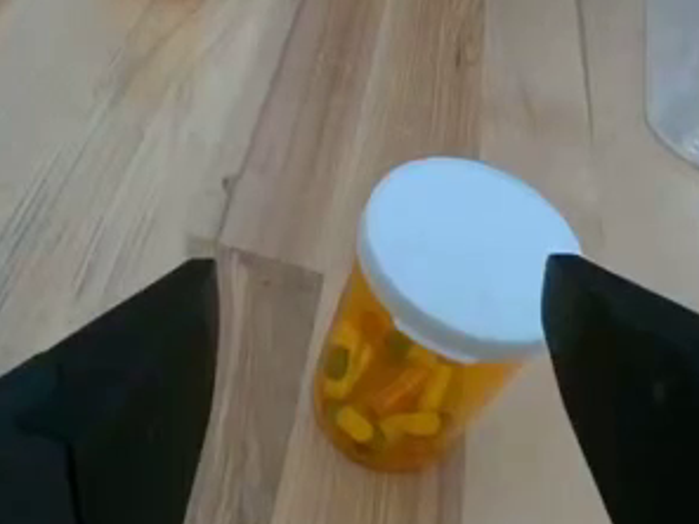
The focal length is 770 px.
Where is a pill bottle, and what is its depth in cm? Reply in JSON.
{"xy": [438, 329], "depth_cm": 14.2}
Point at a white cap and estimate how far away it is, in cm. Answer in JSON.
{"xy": [464, 232], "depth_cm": 15.6}
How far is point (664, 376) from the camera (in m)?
0.07
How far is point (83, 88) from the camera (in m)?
0.26
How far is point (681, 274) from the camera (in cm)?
25.6
